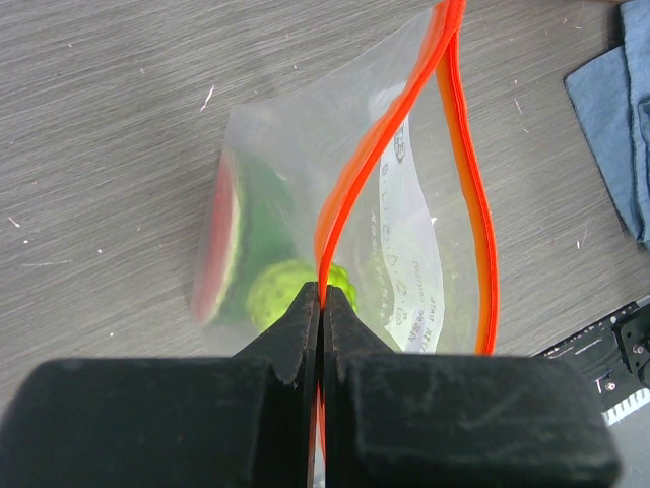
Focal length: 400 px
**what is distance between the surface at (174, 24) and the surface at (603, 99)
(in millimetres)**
Estimated: 438 mm.

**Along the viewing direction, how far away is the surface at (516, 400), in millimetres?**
Looks like 33 mm.

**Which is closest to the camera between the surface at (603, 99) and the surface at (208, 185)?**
Closer: the surface at (208, 185)

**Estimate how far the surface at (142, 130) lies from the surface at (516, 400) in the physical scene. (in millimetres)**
Approximately 363 mm.

